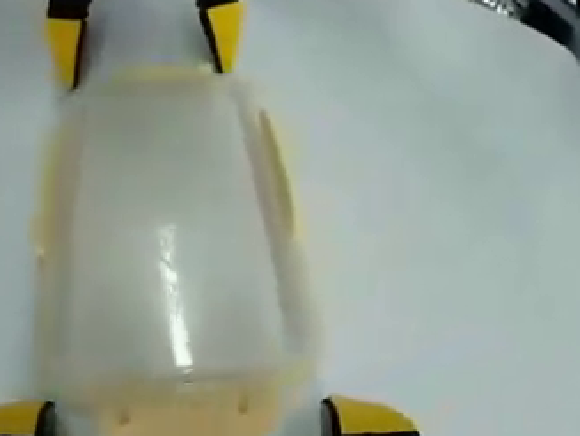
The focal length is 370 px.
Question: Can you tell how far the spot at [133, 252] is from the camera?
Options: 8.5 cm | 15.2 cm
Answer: 15.2 cm

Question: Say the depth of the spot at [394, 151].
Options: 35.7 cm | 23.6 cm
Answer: 23.6 cm

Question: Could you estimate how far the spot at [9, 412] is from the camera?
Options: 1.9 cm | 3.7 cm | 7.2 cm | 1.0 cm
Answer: 7.2 cm

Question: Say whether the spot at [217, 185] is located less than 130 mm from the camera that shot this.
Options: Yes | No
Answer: No

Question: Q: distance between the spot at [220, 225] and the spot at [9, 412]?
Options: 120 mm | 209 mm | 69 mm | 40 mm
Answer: 120 mm

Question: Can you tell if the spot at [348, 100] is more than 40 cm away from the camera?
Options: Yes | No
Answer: No

